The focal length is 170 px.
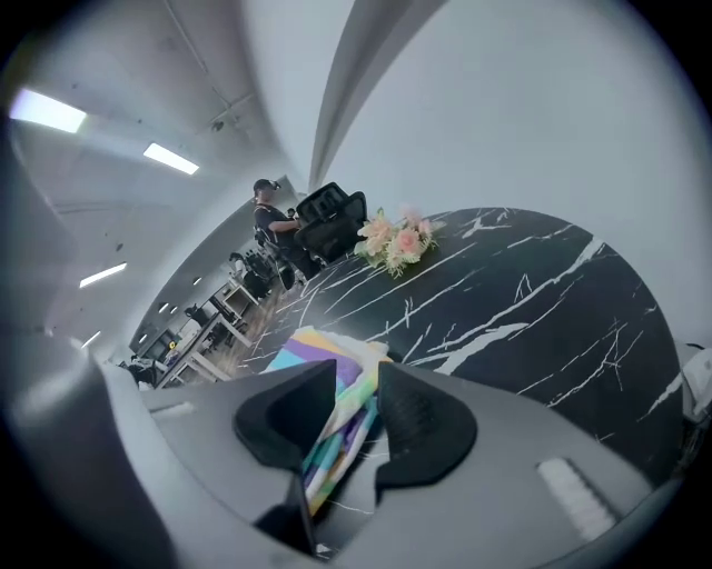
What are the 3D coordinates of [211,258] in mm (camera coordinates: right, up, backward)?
(-4137, 587, -3754)

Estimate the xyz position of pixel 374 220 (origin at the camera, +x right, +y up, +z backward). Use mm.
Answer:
(30, 129, -354)

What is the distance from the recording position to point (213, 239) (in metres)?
3.591

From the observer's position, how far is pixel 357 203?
39.85 inches

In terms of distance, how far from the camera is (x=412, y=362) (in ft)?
0.562

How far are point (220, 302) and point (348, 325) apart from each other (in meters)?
4.817

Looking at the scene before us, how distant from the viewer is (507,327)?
136 mm

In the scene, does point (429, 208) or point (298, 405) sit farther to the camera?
point (429, 208)

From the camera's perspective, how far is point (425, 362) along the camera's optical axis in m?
0.163

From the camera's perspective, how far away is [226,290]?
3.928 m

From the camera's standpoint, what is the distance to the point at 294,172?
3095 millimetres

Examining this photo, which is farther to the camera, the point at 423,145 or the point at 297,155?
the point at 297,155

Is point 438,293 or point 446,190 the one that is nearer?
point 438,293

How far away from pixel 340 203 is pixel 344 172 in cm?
86.9

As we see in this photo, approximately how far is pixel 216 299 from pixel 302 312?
4.643 m

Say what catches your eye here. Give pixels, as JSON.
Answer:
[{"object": "person", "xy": [267, 211]}]

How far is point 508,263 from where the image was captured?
7.51 inches

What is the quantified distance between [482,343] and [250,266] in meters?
5.383
